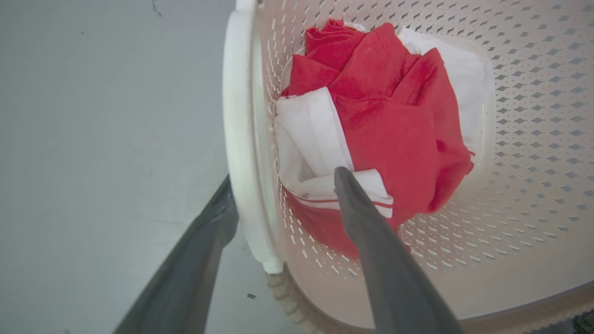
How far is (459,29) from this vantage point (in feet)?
0.766

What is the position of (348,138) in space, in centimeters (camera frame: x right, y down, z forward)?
(4.1, -1.5, 17.7)

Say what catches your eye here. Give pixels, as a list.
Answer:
- handle (241,116)

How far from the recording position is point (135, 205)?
24.7 cm

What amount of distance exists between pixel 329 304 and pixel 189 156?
0.197 metres

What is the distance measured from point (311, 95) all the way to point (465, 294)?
0.180 m

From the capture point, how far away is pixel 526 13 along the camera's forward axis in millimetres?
192

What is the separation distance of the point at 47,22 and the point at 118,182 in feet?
0.686

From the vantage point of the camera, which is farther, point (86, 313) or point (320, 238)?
point (86, 313)

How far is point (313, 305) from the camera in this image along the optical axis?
121mm

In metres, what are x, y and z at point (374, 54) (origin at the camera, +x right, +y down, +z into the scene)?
(0.068, -0.090, 0.197)

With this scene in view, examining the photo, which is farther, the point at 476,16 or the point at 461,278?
the point at 476,16

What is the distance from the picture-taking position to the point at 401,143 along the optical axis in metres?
0.170

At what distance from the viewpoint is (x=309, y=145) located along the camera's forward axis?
0.187 meters

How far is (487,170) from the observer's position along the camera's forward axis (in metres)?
0.270

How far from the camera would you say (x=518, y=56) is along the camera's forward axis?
227 millimetres

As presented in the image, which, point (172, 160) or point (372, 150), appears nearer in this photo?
point (372, 150)

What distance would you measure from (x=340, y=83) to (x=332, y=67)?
0.093 feet
